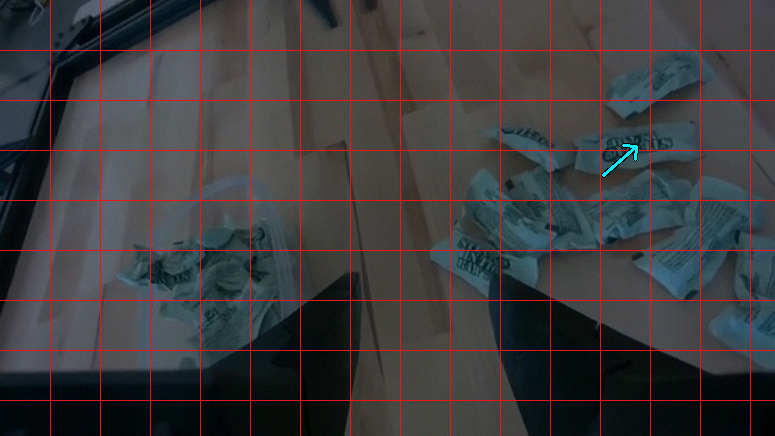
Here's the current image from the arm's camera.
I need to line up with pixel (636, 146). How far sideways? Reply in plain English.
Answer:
About 4.7 inches to the right, I think.
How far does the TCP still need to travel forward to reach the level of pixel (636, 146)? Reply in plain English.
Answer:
Pixel (636, 146): 4.4 inches.
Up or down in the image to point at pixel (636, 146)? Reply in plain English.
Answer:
Needs to go up.
